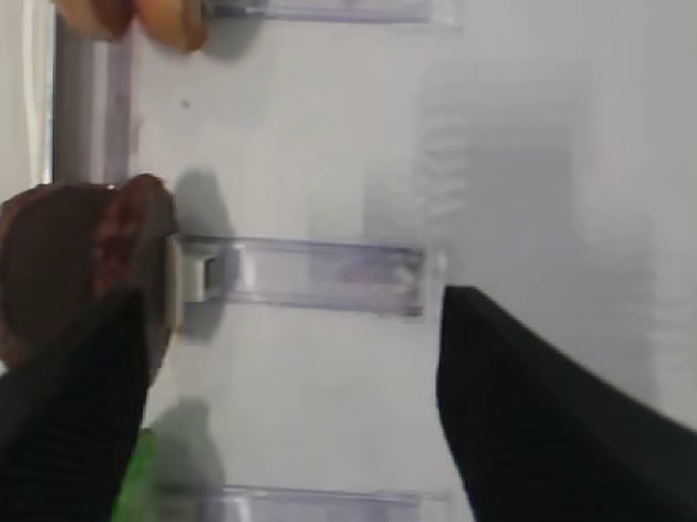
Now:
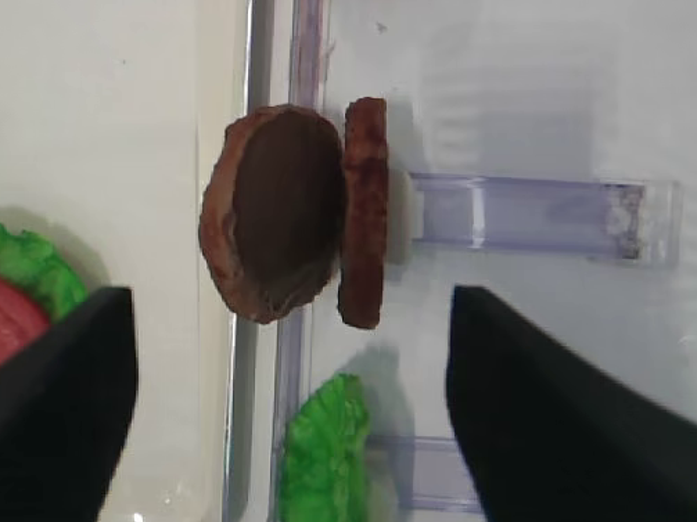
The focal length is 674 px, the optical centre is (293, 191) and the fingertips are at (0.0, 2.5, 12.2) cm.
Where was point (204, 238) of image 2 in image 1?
out of view
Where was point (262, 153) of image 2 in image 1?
[33, 227]
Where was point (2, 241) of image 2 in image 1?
out of view
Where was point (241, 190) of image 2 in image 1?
[7, 263]
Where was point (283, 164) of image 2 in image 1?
[61, 235]
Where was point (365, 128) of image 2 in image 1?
[119, 207]
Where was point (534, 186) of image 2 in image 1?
[323, 249]
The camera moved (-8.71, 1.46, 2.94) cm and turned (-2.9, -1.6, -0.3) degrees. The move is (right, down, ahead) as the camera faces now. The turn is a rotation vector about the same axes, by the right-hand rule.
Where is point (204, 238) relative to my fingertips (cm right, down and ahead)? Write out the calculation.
Same point in image 1: out of view, so can't triangulate
Depth by eye ≈ 24.4 cm
Right of the camera = (x − centre x) × depth ÷ focal length = (204 − 293) × 24.4 ÷ 674 = -3.2 cm
Down from the camera = (y − centre y) × depth ÷ focal length = (238 − 191) × 24.4 ÷ 674 = 1.7 cm
Offset = (right, down, depth) − fingertips = (-3.2, 1.7, 24.4) − (0.0, 2.5, 12.2) = (-3.2, -0.8, 12.2) cm
Would closing now pinch that exact spot? no
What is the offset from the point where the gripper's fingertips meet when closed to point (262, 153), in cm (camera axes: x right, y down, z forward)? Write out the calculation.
Same point in image 1: (33, 227)
Lens distortion: small
Corrected for the turn = (33, 227) rotated by (2.9, 1.6, 0.3) degrees = (55, 191)
Shift in x = 55 − 262 = -207 px
Pixels from centre = 55 − 293 = -238 px
Depth = (focal length × move right − pixels from centre × move ahead) ÷ shift = (674 × (-8.71) − (-238) × 2.94) ÷ (-207) = (-5870.54 − (-699.72)) ÷ (-207) = -5170.82 ÷ (-207) = 25.0 cm
Right of the camera = (x − centre x) × depth ÷ focal length = (262 − 293) × 25.0 ÷ 674 = -1.1 cm
Down from the camera = (y − centre y) × depth ÷ focal length = (153 − 191) × 25.0 ÷ 674 = -1.4 cm
Offset = (right, down, depth) − fingertips = (-1.1, -1.4, 25.0) − (0.0, 2.5, 12.2) = (-1.1, -3.9, 12.8) cm
Would closing now pinch that exact spot? no
